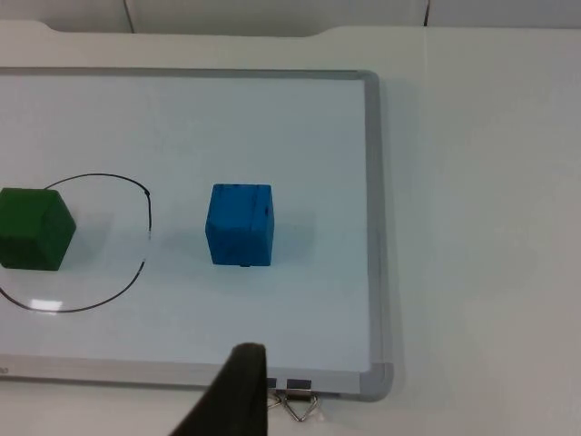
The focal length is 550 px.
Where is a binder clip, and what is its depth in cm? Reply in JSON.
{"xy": [300, 400], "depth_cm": 39.9}
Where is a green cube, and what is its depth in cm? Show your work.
Position in the image: (34, 228)
Edge pixels: (38, 189), (38, 270)
Span in the image = 270 - 189 = 81 px
Actual span ~ 6.8 cm
Distance from the camera = focal length * actual span / span in the image = 550 * 6.8 / 81 = 46.2 cm
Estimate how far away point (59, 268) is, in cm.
47.7
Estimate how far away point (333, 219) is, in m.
0.50
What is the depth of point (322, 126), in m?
0.58
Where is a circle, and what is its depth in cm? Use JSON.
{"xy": [145, 236], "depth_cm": 49.6}
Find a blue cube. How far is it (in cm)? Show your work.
Position in the image: (240, 224)
Edge pixels: (238, 265), (240, 184)
Span in the image = sqrt((240 - 238)**2 + (265 - 184)**2) = 81 px
Actual span ~ 6.8 cm
Distance from the camera = focal length * actual span / span in the image = 550 * 6.8 / 81 = 46.2 cm
